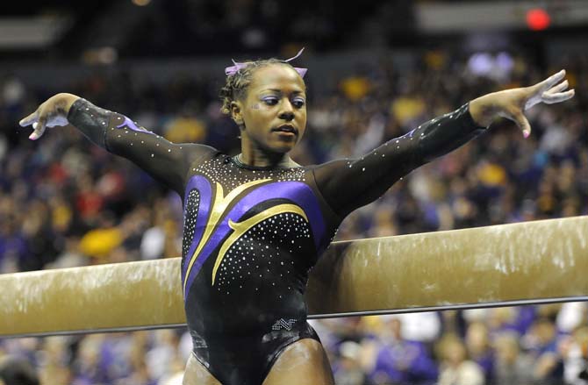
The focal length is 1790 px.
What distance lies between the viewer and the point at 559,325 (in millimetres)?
11961

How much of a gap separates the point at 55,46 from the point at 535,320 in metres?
20.9

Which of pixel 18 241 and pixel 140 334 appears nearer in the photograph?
pixel 140 334

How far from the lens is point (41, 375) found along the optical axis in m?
13.4

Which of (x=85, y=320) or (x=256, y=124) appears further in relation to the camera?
(x=85, y=320)

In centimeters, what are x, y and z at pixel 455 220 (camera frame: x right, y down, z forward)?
(144, 25, 1602)

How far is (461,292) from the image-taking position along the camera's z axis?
5.33m

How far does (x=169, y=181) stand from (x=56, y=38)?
2721 cm

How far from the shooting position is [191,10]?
102 ft

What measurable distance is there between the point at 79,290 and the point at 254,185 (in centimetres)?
133

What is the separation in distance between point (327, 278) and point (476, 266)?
61 centimetres

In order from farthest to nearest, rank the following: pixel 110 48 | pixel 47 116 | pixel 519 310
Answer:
pixel 110 48 → pixel 519 310 → pixel 47 116

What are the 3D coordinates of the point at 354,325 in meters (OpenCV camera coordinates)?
(0.48, 1.05, 14.08)

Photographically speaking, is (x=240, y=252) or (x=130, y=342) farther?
(x=130, y=342)

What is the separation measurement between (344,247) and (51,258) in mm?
14870

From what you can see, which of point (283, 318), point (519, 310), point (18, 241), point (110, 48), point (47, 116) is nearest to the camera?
point (283, 318)

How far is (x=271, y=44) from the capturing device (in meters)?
30.2

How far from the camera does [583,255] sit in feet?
16.4

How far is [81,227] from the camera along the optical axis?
2116 cm

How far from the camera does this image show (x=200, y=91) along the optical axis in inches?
1069

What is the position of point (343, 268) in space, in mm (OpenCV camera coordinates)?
(157, 242, 5672)

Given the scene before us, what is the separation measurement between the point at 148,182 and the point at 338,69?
6.37 meters

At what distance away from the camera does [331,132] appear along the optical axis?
2255cm
